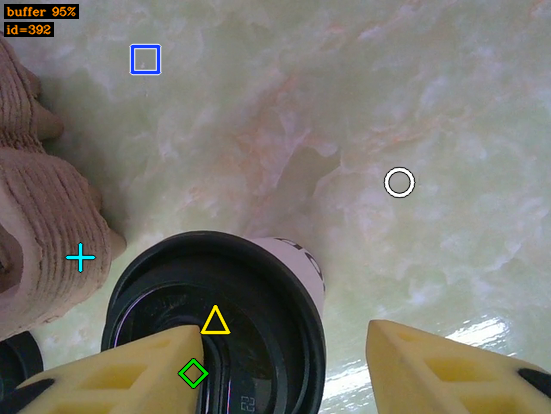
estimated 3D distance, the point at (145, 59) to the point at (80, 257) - 15.4 cm
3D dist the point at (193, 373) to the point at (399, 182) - 16.8 cm
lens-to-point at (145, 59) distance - 25.2 cm
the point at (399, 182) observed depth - 21.0 cm
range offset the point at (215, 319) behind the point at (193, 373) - 2.2 cm
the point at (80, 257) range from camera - 19.2 cm
